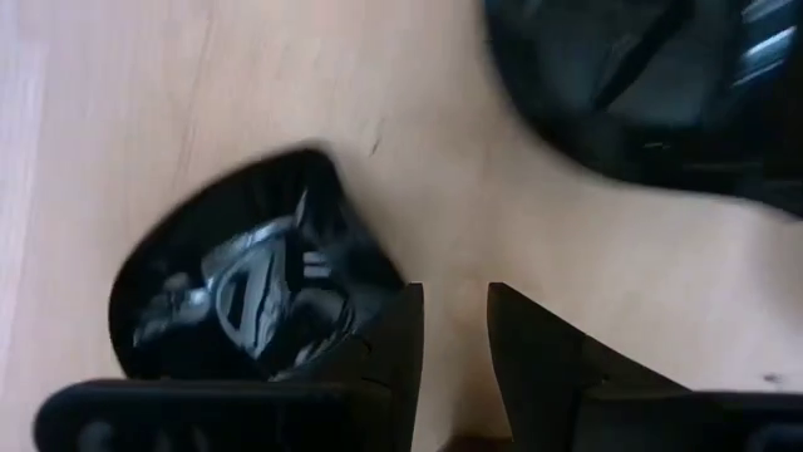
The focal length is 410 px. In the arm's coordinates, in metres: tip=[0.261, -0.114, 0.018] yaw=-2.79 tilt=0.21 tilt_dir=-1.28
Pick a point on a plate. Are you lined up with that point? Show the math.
Plate: pixel (358, 270)
Spot straight below the gripper: (433, 275)
Error right in the picture ≈ -0.023 m
Error up in the picture ≈ 0.006 m
Picture right, in the arm's axes = (cos(yaw), sin(yaw)) = (cos(-2.79), sin(-2.79)) = (-0.939, -0.344)
Picture up, in the arm's axes = (-sin(yaw), cos(yaw)) = (0.344, -0.939)
Move = error right × picture right + error up × picture up = -0.023 × (-0.939, -0.344) + 0.006 × (0.344, -0.939) = (0.024, 0.002) m
Goal = tip + move = (0.261, -0.114) + (0.024, 0.002) = (0.285, -0.112) m
Length of the move = √(0.024² + 0.002²) = 0.024 m
Lined up (within 0.02 m)? 0.024 ≥ 0.02, so no
